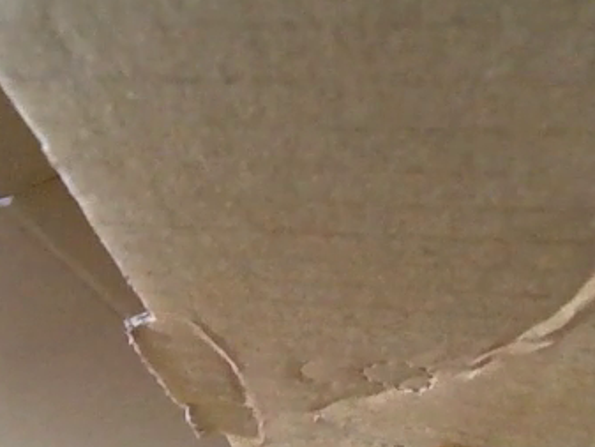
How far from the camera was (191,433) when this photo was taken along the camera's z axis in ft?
0.616

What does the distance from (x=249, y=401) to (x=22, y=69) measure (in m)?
0.053

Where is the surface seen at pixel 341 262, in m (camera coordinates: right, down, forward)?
(0.004, 0.004, 0.063)

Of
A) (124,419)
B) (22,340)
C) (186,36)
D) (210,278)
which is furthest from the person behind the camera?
(22,340)

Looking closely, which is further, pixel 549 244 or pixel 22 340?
pixel 22 340

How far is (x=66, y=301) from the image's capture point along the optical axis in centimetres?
22.0

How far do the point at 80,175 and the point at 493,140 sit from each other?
3.5cm

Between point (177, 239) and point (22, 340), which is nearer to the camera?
point (177, 239)

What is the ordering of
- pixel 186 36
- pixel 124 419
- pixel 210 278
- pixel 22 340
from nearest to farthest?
1. pixel 186 36
2. pixel 210 278
3. pixel 124 419
4. pixel 22 340

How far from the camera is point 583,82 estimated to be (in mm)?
44

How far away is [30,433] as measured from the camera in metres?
0.195

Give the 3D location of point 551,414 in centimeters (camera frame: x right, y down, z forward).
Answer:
(2.8, 2.1, 7.6)

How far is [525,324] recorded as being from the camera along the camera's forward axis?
2.53 inches

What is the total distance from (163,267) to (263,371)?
21 mm

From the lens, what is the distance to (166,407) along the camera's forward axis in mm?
193

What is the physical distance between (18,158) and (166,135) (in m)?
0.183

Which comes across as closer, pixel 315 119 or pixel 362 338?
pixel 315 119

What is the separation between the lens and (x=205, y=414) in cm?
9.6

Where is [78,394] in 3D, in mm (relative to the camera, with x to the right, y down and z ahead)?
(-63, 49, 200)

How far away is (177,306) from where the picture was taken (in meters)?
0.075

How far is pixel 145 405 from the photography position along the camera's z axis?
195 millimetres
